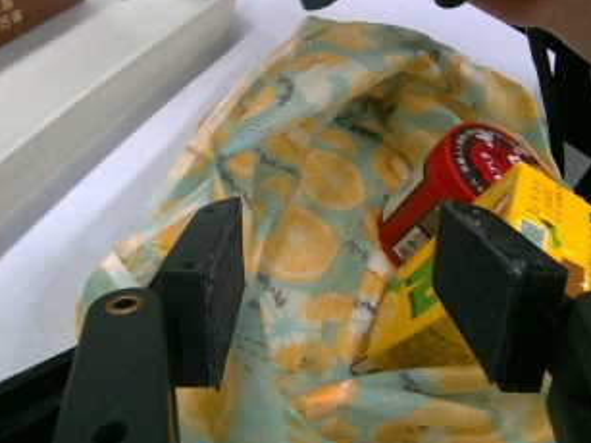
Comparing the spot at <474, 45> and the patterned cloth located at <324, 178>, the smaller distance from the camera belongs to the patterned cloth located at <324, 178>.
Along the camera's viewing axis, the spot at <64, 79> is 0.247 meters out.
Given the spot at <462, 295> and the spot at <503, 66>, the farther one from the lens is the spot at <503, 66>.
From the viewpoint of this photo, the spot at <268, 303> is 0.212 meters away.
